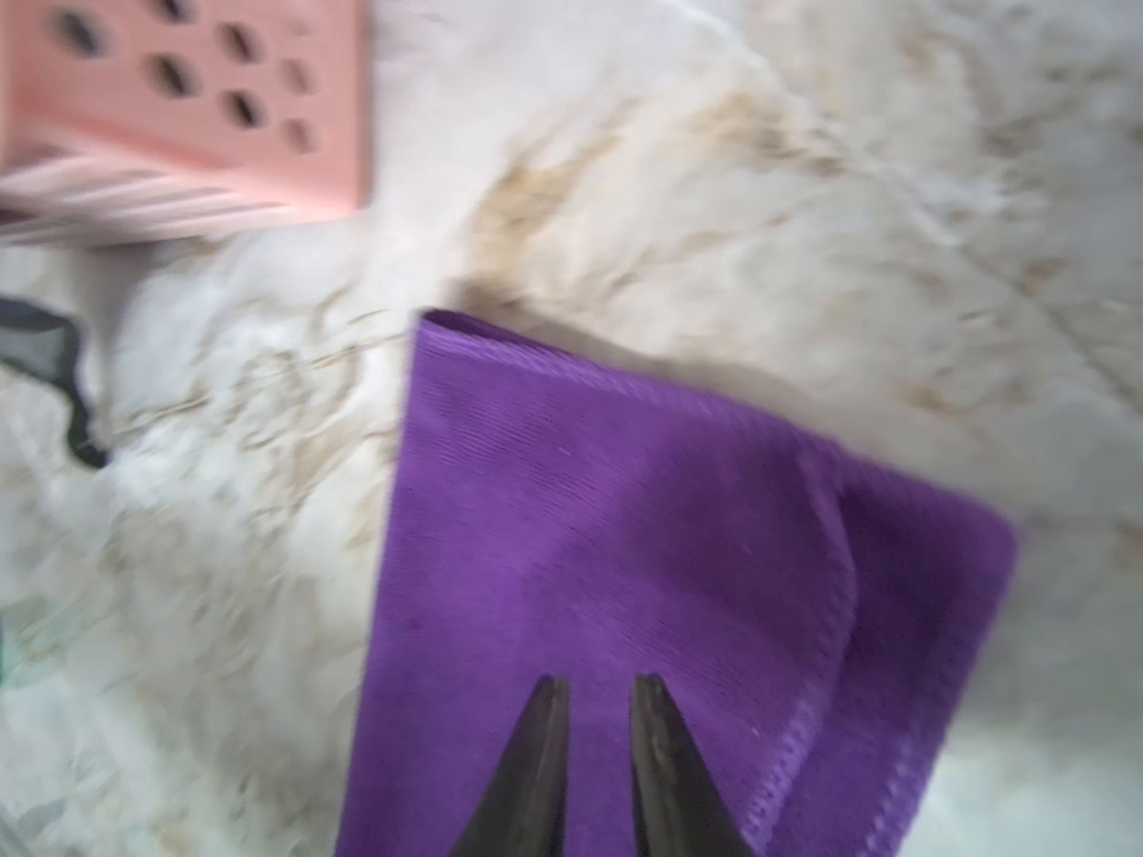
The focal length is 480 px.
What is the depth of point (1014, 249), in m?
0.088
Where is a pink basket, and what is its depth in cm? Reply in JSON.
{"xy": [141, 120], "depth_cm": 10.4}
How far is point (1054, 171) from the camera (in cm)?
8.5
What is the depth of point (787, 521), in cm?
10.9
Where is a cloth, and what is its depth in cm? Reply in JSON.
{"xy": [622, 528], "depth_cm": 12.7}
